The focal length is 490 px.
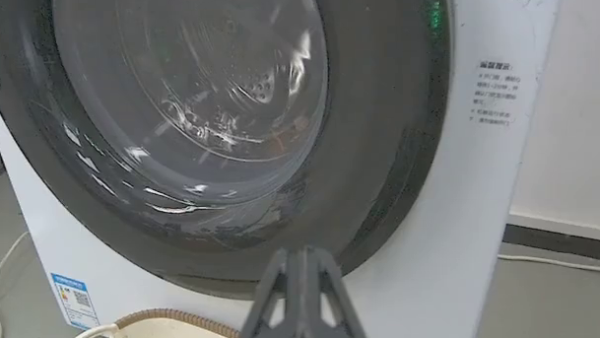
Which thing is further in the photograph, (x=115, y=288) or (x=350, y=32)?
(x=115, y=288)

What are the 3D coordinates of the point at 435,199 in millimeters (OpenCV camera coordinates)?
(118, 27, 423)

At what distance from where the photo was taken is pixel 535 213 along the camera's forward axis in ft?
3.17

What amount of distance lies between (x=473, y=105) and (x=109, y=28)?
371mm

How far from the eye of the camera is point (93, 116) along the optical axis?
55.2 cm

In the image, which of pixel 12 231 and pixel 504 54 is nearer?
pixel 504 54

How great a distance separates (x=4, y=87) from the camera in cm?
52.9

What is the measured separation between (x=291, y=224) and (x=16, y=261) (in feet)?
2.67

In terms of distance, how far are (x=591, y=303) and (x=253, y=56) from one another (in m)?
0.76

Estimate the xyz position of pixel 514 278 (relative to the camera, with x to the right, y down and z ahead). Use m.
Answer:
(0.410, 0.208, 0.909)

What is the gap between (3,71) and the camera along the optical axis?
521 mm

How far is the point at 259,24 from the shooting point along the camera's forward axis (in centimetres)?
44.8

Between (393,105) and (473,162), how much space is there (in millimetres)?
90

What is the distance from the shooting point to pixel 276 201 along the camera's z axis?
46.8 centimetres

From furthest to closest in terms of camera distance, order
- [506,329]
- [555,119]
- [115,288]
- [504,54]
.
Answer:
[555,119]
[506,329]
[115,288]
[504,54]

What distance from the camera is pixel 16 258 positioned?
1.00 m

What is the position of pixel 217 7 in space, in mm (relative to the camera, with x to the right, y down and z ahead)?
(-76, -146, 461)

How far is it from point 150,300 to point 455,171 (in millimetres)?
449

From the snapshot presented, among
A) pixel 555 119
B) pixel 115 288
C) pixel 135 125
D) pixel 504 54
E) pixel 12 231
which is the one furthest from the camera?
pixel 12 231

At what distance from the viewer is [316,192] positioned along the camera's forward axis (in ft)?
1.41

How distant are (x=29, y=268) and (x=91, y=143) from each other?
57.9 centimetres

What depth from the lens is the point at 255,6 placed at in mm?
442

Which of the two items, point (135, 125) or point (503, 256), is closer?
point (135, 125)
